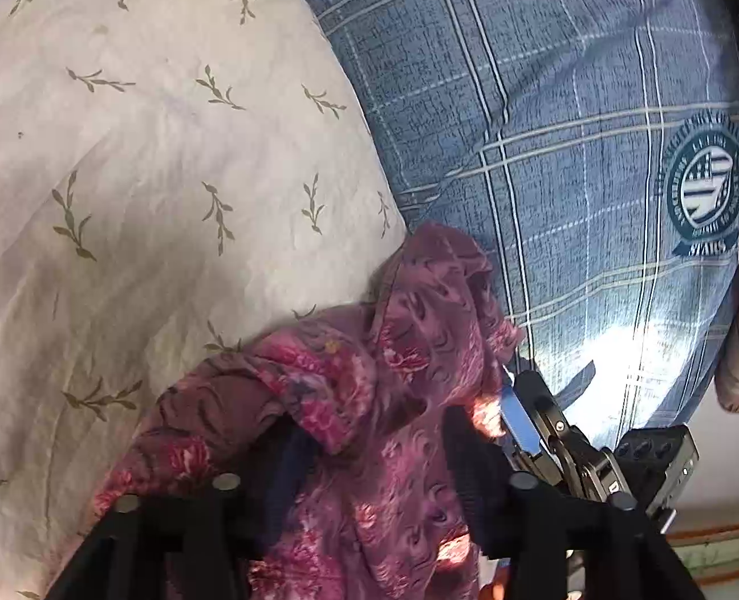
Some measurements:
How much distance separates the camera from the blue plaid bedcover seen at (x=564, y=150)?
202 mm
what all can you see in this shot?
a cream leaf-print fabric, a blue plaid fabric with a round emblem, a purple floral cloth, and some black gripper parts.
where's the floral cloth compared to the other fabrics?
it's bunched up next to both the leaf-print fabric and the blue plaid one.
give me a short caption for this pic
robot gripper at a crumpled floral cloth
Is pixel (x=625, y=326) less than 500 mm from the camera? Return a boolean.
true
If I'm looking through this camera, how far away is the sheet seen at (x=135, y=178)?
90 mm
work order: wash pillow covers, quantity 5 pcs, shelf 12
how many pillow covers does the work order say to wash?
5 pcs
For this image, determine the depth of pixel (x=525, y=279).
256 mm
